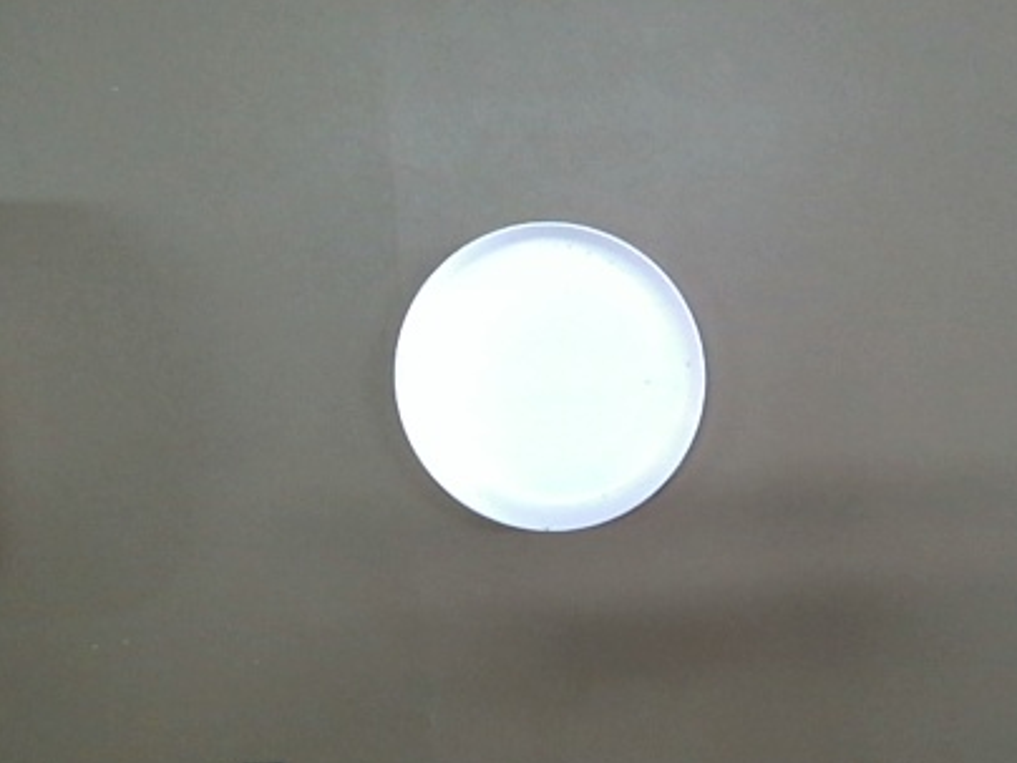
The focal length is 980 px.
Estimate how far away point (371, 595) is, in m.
0.62
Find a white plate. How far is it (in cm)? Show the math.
Position in the image: (550, 348)
Edge pixels: (550, 222), (550, 530)
Size in pixels = 530 - 222 = 308 px
Physical size ~ 18.5 cm
Distance = focal length * physical size / size in pixels = 980 * 18.5 / 308 = 58.9 cm
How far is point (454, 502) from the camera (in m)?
0.61
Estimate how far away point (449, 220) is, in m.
0.58
